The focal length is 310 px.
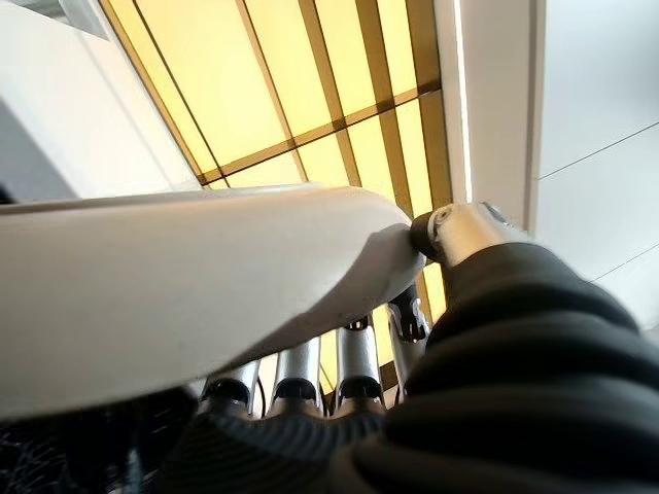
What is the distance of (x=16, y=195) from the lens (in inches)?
9.04

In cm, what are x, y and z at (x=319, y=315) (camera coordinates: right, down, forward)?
(-0.1, 1.9, 8.9)

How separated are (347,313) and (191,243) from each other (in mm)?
48

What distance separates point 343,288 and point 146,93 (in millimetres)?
784

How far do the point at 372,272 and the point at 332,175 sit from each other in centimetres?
83.2

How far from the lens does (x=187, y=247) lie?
0.075 meters

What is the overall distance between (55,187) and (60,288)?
0.259 metres

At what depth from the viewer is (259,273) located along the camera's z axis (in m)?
0.081

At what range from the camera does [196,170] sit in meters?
0.804

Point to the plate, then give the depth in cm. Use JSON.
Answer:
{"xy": [174, 293], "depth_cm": 7.2}

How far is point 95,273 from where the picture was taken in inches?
2.68

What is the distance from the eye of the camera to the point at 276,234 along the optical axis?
0.275 ft

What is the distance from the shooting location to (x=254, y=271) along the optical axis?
0.263 ft

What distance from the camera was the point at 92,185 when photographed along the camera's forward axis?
1.045 feet

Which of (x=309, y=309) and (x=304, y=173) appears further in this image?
(x=304, y=173)

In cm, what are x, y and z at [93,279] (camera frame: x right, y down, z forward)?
(-4.9, 0.6, 6.8)
